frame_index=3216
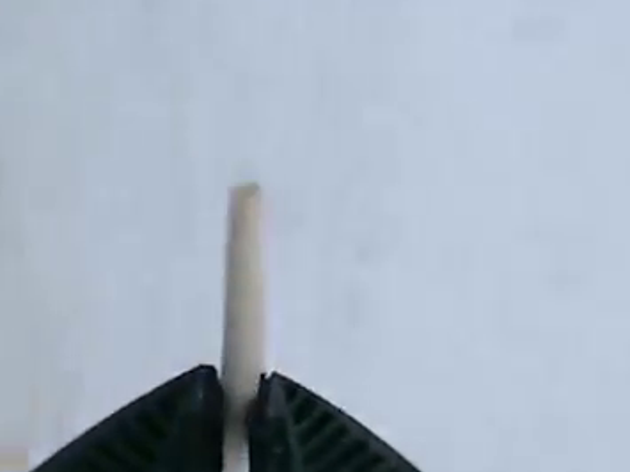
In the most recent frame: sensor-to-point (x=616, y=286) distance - 28.5 centimetres.
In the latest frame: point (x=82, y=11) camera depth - 23.8 centimetres.
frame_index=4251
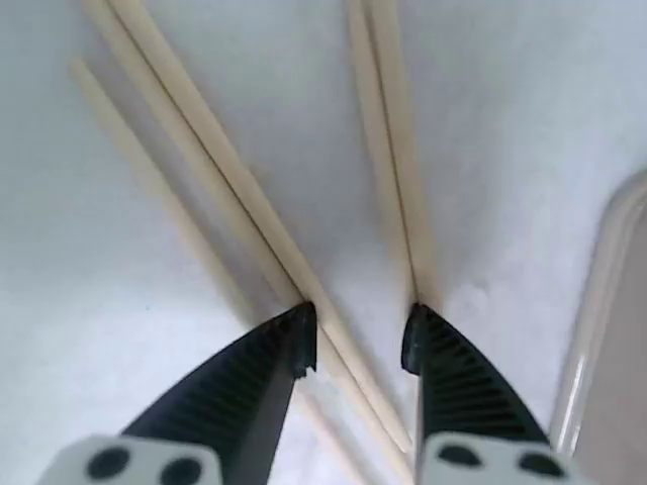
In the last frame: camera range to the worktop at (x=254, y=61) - 11.0 centimetres.
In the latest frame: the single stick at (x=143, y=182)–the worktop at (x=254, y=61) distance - 4.1 centimetres.
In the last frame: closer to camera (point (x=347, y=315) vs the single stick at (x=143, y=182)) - The single stick at (x=143, y=182).
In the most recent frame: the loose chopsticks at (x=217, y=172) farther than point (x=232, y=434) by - 3.4 centimetres.
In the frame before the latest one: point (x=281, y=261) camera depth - 25.2 centimetres.
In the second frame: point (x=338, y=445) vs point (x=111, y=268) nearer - Point (x=111, y=268).
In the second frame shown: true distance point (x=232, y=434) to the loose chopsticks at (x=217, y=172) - 6.4 centimetres.
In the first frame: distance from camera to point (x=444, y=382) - 26.5 centimetres.
